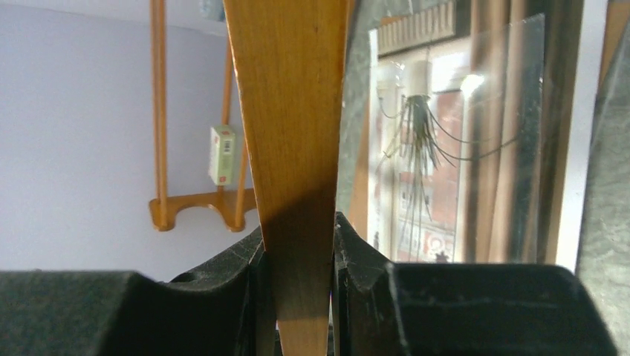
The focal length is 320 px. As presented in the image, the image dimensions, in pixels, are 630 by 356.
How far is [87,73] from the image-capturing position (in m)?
0.672

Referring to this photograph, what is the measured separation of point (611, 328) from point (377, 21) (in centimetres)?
47.2

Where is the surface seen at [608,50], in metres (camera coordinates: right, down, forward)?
(0.248, -0.109, 0.276)

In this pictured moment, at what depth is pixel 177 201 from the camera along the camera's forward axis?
70.7 cm

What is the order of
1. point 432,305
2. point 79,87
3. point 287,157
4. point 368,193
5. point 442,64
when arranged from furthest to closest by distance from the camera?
point 79,87, point 368,193, point 442,64, point 287,157, point 432,305

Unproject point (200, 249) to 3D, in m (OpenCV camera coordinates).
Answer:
(-0.284, 0.172, 0.758)

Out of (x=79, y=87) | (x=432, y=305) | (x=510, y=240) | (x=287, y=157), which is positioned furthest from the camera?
(x=79, y=87)

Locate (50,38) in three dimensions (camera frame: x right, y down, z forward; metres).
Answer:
(-0.547, -0.279, 0.646)

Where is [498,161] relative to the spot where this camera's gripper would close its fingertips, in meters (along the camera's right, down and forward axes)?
(0.206, -0.036, 0.211)

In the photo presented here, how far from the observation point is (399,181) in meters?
0.490

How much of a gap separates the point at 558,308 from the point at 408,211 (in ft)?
1.518

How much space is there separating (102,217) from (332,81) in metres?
0.750

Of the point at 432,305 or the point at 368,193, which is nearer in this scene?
the point at 432,305

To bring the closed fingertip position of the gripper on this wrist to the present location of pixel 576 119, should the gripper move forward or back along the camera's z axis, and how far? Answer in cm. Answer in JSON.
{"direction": "forward", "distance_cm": 14.7}

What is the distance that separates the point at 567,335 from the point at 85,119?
0.825 m

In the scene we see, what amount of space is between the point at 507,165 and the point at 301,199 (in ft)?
1.103

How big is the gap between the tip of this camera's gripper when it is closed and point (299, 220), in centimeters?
5.6

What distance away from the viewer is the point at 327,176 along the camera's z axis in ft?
0.286

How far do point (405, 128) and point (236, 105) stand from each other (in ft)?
1.202

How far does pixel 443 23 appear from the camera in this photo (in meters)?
0.403

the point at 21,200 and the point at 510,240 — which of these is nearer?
the point at 510,240

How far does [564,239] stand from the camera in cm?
31.2

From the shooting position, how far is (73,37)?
26.23 inches

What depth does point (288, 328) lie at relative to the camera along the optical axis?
11.8 cm

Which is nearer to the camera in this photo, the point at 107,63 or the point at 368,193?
the point at 368,193

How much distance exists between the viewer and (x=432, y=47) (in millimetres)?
421

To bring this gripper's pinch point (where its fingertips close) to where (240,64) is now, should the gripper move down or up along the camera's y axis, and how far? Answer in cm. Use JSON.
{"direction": "up", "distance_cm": 4.3}
